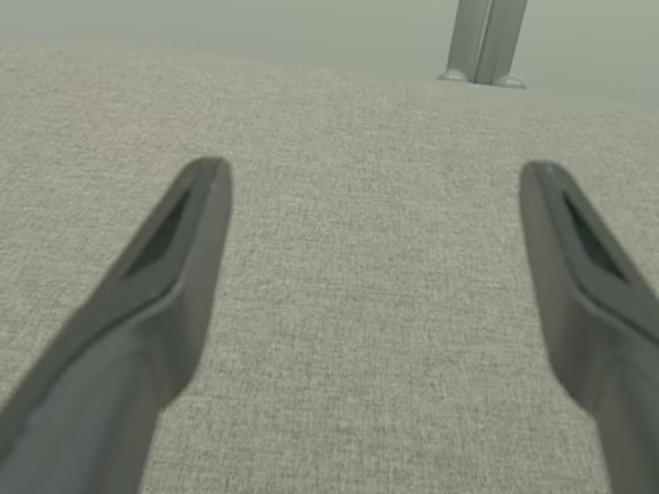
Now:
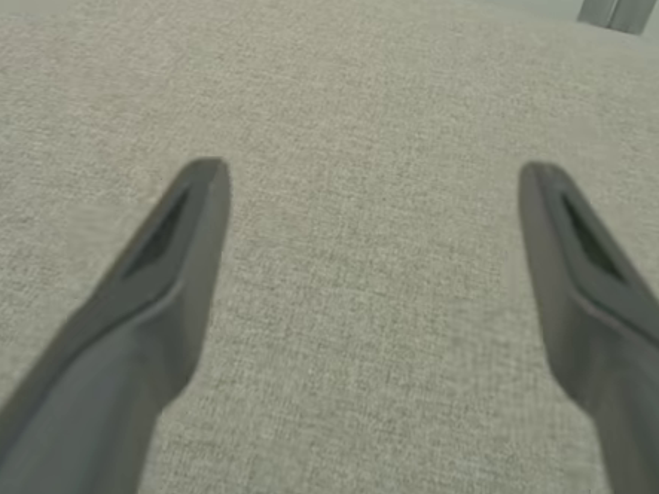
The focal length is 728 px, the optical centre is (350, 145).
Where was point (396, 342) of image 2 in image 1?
[239, 445]
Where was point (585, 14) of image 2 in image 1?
[451, 67]
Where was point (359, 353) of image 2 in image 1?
[200, 462]
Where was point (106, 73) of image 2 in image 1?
out of view
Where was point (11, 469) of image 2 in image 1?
on the gripper
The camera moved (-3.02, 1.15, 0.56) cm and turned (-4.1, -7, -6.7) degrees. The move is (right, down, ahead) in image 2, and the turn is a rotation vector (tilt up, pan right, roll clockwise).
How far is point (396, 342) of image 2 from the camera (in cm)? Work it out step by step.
Same point in image 1: (239, 445)
Lens distortion: small
Corrected for the turn = (239, 445) rotated by (4.1, 7, 6.7) degrees = (300, 373)
Parallax in x = 300 - 396 = -96 px
Pixels from centre = 300 - 350 = -50 px
Depth = (focal length * move right - pixels from centre * move ahead) / parallax = (728 * (-3.02) - (-50) * 0.56) / (-96) = (-2198.56 - (-28)) / (-96) = -2170.56 / (-96) = 22.6 cm
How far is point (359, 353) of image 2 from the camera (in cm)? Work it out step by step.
Same point in image 1: (200, 462)
Lens distortion: small
Corrected for the turn = (200, 462) rotated by (4.1, 7, 6.7) degrees = (262, 383)
Parallax in x = 262 - 359 = -97 px
Pixels from centre = 262 - 350 = -88 px
Depth = (focal length * move right - pixels from centre * move ahead) / parallax = (728 * (-3.02) - (-88) * 0.56) / (-97) = (-2198.56 - (-49.28)) / (-97) = -2149.28 / (-97) = 22.2 cm
